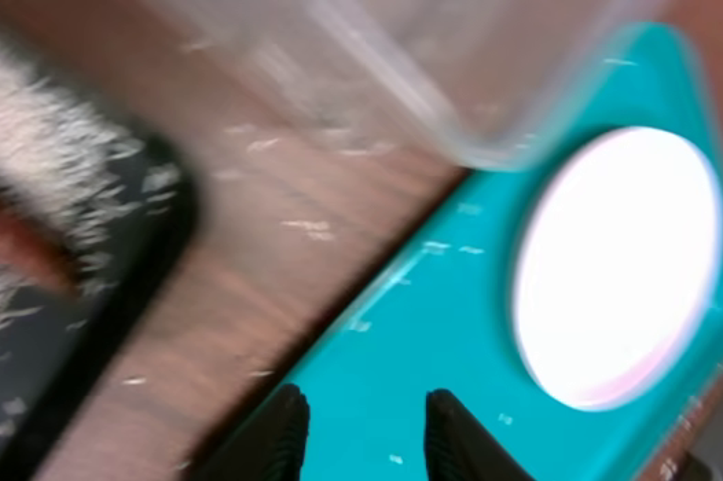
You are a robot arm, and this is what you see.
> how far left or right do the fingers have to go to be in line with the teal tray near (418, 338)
Right by 2.9 cm.
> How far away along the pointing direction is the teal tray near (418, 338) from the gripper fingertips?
Around 13.5 cm.
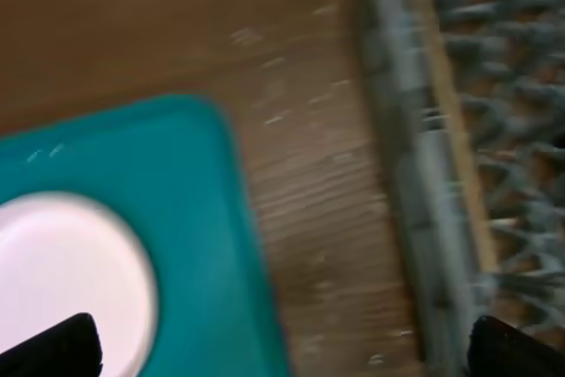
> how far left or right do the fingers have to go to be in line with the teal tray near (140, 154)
Left by 12.5 cm.
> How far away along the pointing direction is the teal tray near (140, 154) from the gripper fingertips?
Around 24.9 cm.
